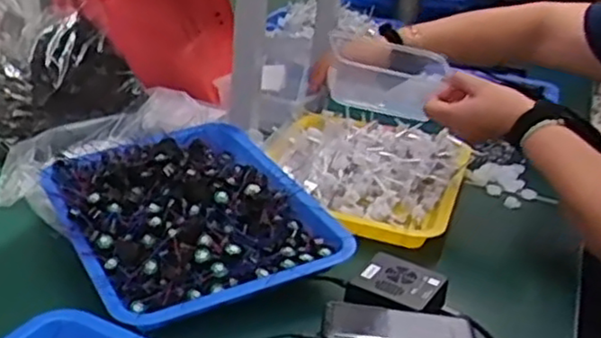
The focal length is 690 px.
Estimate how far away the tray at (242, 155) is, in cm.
76.8
